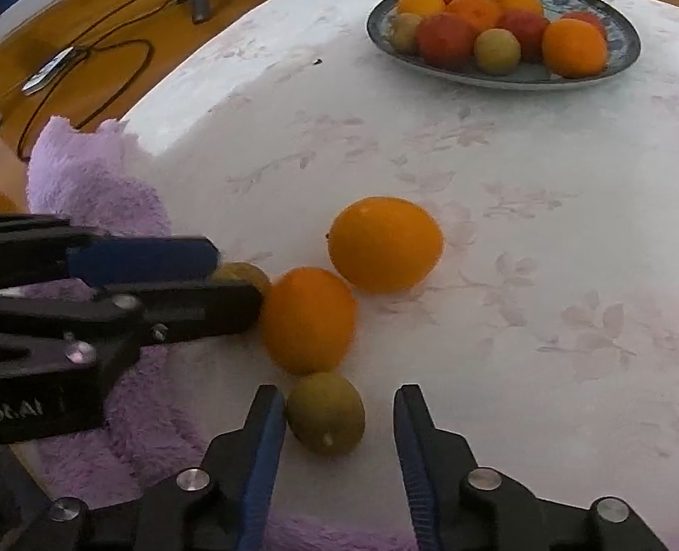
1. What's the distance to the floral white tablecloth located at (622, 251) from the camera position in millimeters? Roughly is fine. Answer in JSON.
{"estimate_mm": 143}
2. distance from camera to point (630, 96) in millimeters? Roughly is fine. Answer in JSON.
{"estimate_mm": 189}
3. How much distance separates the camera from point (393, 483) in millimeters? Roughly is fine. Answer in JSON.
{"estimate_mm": 121}
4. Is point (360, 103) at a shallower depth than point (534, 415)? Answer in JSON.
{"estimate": false}
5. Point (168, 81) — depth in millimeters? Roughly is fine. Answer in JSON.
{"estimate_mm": 311}
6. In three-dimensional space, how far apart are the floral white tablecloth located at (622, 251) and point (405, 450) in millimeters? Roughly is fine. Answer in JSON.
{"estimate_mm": 118}
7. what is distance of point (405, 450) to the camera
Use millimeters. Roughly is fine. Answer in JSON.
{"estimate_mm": 97}
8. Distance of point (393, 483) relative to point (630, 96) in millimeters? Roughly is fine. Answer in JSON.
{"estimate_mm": 232}
